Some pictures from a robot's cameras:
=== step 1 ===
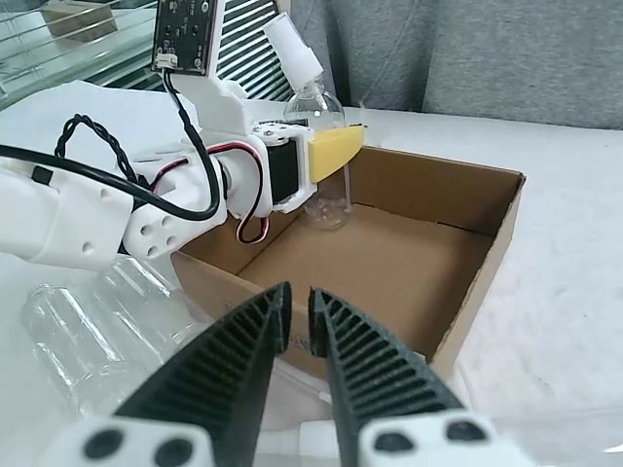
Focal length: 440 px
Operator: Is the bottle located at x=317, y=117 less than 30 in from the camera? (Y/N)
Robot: Y
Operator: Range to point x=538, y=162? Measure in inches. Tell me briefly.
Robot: Roughly 14.6 in.
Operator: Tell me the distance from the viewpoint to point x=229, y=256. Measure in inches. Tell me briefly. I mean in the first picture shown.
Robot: I'd say 11.7 in.
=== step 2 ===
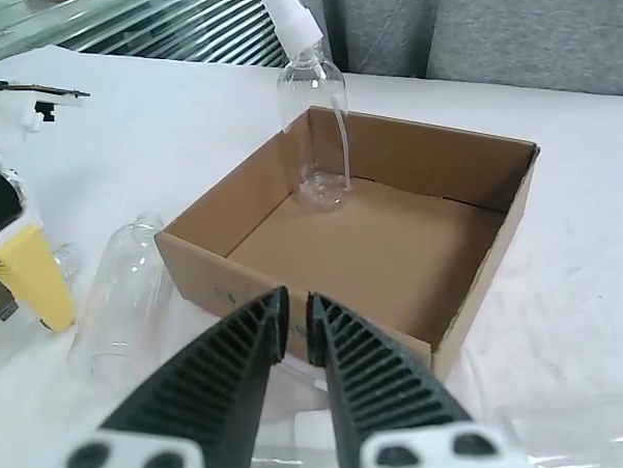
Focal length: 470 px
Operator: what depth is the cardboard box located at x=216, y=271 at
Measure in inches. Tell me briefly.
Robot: I'd estimate 8.9 in.
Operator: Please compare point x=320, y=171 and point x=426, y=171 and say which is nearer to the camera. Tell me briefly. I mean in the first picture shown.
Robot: That's point x=320, y=171.
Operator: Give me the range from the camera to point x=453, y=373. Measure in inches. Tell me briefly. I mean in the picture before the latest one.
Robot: It's roughly 9.1 in from the lens.
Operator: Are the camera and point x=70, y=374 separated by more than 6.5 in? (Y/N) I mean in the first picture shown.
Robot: Y
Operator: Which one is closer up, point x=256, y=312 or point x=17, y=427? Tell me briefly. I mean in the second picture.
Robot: Point x=256, y=312, it seems.
